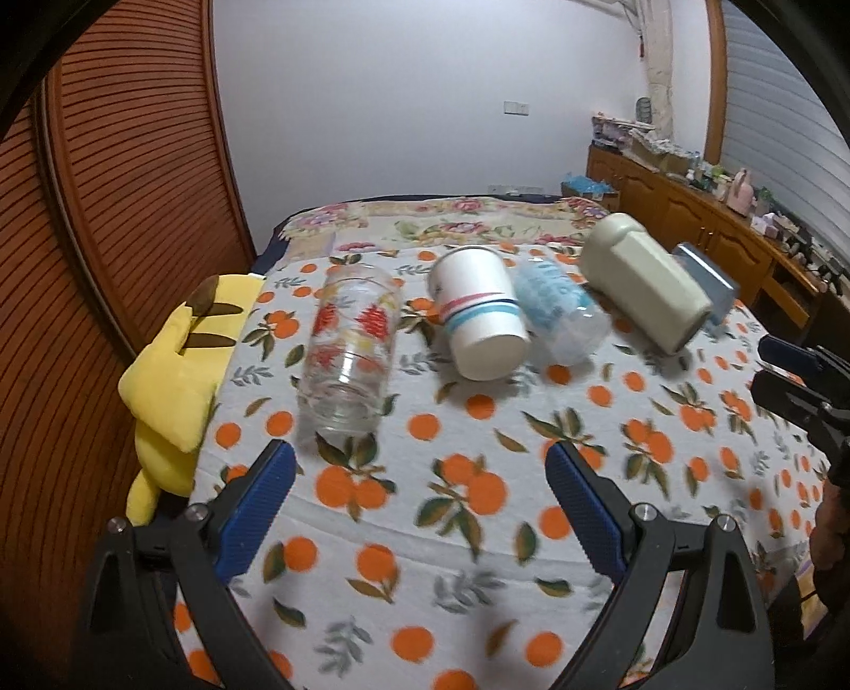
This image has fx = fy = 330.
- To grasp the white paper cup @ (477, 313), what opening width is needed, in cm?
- Approximately 5.6 cm.
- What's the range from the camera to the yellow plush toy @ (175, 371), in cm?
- 33.1 cm.
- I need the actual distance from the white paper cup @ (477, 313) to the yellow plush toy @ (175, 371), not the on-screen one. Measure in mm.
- It's about 375 mm.
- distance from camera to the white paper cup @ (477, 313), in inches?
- 8.3 in, roughly.
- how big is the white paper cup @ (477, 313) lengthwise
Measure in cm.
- It measures roughly 10.4 cm.
